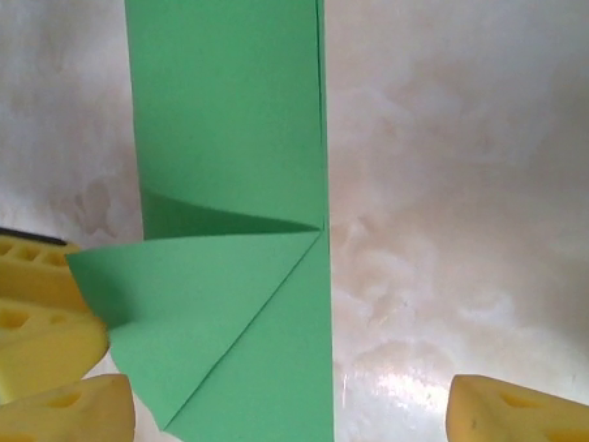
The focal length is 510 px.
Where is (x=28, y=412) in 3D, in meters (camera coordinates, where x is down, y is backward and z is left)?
(0.028, -0.075, 0.039)

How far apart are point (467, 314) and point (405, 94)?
2.11 inches

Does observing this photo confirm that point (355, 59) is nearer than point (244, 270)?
Yes

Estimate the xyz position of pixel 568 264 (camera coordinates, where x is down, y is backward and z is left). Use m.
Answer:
(0.009, -0.102, -0.055)

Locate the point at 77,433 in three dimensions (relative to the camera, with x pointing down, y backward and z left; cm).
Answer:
(3.0, -7.2, 3.0)

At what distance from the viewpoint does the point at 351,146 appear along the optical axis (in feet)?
0.447

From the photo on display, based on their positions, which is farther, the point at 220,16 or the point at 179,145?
the point at 179,145

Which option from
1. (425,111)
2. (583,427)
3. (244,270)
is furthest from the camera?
(244,270)

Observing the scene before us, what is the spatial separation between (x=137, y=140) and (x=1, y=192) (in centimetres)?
19.4

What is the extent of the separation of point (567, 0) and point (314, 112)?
0.067 meters

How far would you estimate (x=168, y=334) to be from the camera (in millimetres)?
186

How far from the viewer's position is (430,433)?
13.0 cm

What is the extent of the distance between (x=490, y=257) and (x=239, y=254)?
80mm

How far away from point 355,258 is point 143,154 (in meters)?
0.111

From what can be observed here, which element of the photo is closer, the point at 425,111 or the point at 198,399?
the point at 425,111

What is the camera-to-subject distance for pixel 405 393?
0.134 m

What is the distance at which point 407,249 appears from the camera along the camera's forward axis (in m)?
0.128

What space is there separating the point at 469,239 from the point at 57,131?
9.11 inches

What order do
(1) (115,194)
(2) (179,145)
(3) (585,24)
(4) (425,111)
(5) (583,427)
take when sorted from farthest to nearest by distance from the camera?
(1) (115,194) > (2) (179,145) > (4) (425,111) > (3) (585,24) > (5) (583,427)

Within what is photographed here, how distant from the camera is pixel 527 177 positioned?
0.347 feet

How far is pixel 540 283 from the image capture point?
0.107 meters

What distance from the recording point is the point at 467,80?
11.2 cm

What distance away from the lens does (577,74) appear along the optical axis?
97mm
